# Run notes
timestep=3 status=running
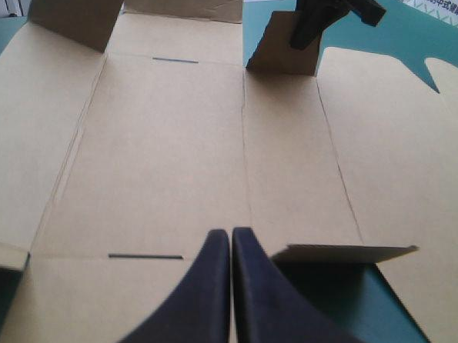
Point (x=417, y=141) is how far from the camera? 47.7 centimeters
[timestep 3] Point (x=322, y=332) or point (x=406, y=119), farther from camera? point (x=406, y=119)
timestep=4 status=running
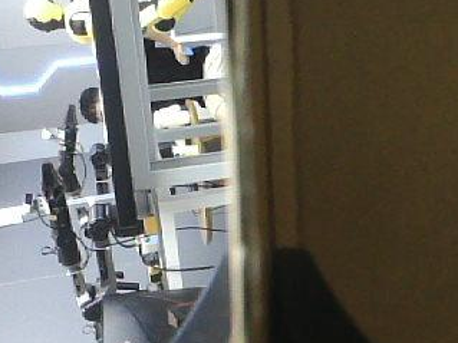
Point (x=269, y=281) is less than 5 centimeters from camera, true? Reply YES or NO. NO
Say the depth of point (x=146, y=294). 170.5 centimeters
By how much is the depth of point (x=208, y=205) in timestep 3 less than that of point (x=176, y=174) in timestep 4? 168.6 centimeters
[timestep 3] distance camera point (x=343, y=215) 36.0 centimeters
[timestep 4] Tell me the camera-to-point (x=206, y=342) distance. 8.9 centimeters
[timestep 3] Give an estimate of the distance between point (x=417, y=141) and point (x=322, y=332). 47.0 centimeters
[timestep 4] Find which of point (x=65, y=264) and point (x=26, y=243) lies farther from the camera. point (x=26, y=243)
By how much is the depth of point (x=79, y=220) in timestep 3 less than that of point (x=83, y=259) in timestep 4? 174.8 centimeters
